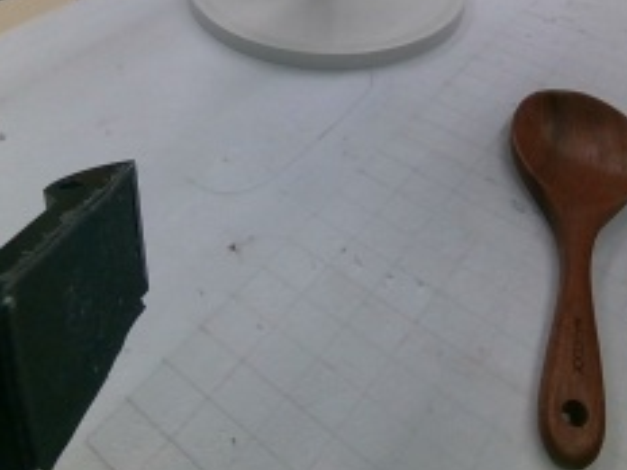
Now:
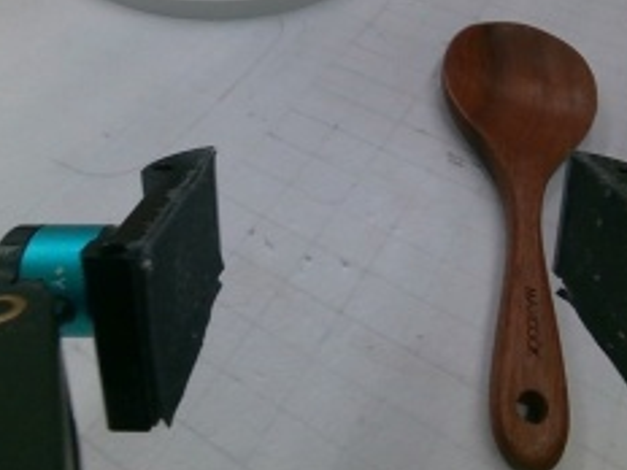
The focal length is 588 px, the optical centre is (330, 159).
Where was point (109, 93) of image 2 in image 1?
[227, 125]
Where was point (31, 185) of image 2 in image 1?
[165, 195]
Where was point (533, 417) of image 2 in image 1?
[575, 422]
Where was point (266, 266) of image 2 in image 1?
[355, 279]
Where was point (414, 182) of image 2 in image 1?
[482, 222]
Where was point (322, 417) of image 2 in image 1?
[399, 404]
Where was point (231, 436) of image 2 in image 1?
[324, 410]
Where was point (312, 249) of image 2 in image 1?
[393, 269]
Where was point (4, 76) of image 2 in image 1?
[142, 105]
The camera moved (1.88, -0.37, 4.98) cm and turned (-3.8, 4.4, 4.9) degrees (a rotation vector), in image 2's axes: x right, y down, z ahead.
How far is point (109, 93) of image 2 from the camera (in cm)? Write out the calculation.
Match in image 1: (227, 125)
Lens distortion: small
Corrected for the turn = (227, 125) rotated by (3.8, -4.4, -4.9) degrees = (175, 96)
Disparity in x = 175 - 109 = 66 px
Pixels from centre = 175 - 330 = -155 px
Depth = (focal length * move right - pixels from centre * move ahead) / disparity = (588 * 1.88 - (-155) * 4.98) / 66 = (1105.44 - (-771.9)) / 66 = 1877.34 / 66 = 28.4 cm
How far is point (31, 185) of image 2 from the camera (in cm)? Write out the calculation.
Match in image 1: (165, 195)
Lens distortion: small
Corrected for the turn = (165, 195) rotated by (3.8, -4.4, -4.9) degrees = (118, 173)
Disparity in x = 118 - 31 = 87 px
Pixels from centre = 118 - 330 = -212 px
Depth = (focal length * move right - pixels from centre * move ahead) / disparity = (588 * 1.88 - (-212) * 4.98) / 87 = (1105.44 - (-1055.76)) / 87 = 2161.2 / 87 = 24.8 cm
